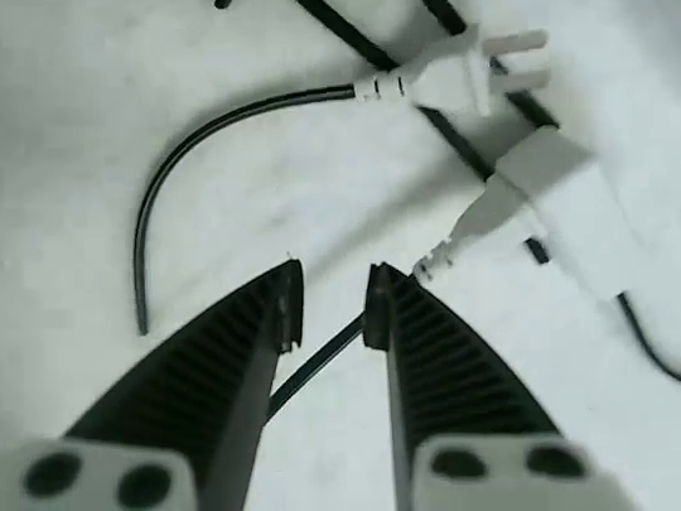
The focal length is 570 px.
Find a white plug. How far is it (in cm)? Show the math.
Position in the image: (450, 78)
Endpoints: (449, 111), (455, 37)
Apparent span = √((455 - 449)² + (111 - 37)²) = 74 px
Actual span ≈ 2.0 cm
Depth = focal length × actual span / apparent span = 570 × 2.0 / 74 = 15.4 cm
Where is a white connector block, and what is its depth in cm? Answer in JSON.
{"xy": [546, 192], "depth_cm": 15.5}
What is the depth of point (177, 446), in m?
0.081
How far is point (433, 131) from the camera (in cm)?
17.8
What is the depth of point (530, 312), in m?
0.205
